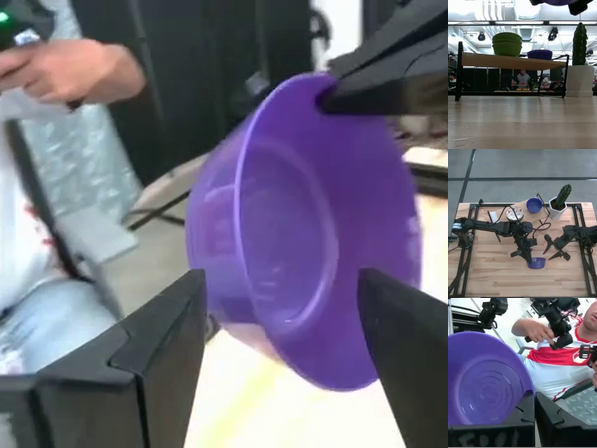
| side offset the bowl at (311,236) | 1.7cm to the right. |
| tool tip to the bowl at (311,236) along axis | 8.2cm. |
